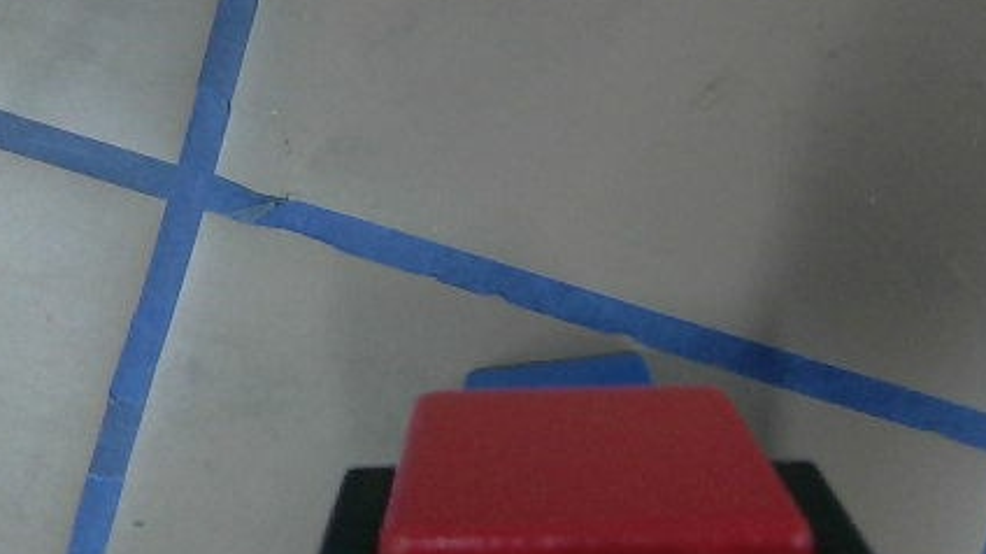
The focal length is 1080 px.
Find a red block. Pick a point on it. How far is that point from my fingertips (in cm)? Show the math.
Where the fingertips would meet: pixel (579, 530), depth ≈ 16.0 cm
Red block: pixel (582, 538), depth ≈ 12.6 cm
Ahead = object depth − fingertip depth = 12.6 − 16.0 = -3.4 cm
Right of the fingertips ≈ -0.2 cm
Down from the fingertips ≈ -1.2 cm
Straight-line distance = √(ahead² + right² + down²) = √((-3.4)² + (-0.2)² + (-1.2)²) = 3.6 cm
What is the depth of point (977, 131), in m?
0.281
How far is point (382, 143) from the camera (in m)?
0.285
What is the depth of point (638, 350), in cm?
28.9
